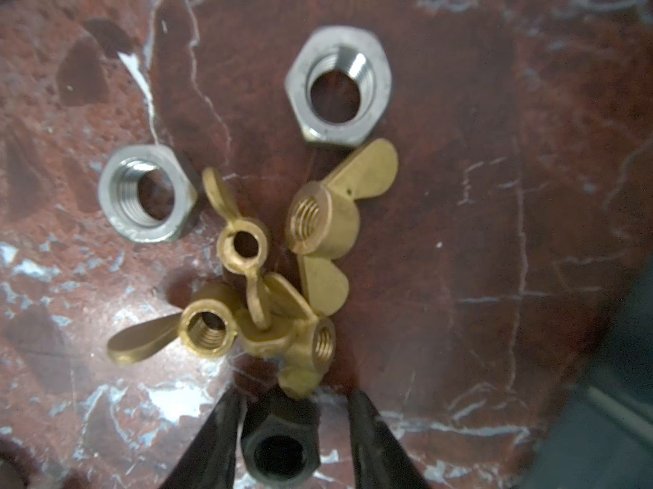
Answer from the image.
Straight-line range from the fingertips to the black nut at 281,449: 0.012m.
